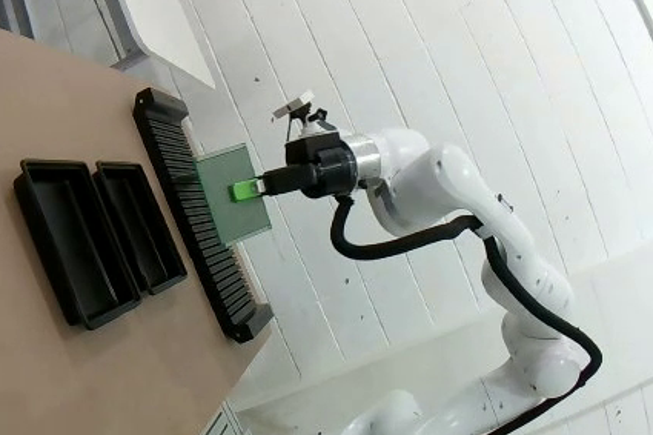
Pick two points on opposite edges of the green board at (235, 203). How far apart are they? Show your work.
Actual span ≈ 11.4 cm
Edges: (219, 152), (246, 237)
Span in pixels = √((246 - 219)² + (237 - 152)²) = 89 px
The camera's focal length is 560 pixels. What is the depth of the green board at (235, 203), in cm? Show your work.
Depth = focal length · actual span / span in pixels = 560 · 11.4 / 89 = 71.7 cm
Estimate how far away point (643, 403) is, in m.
2.114
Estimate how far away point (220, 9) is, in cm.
205.9
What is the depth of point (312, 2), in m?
2.010
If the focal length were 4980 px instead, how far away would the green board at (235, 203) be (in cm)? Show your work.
Depth = focal length · actual span / span in pixels = 4980 · 11.4 / 89 = 637.9 cm
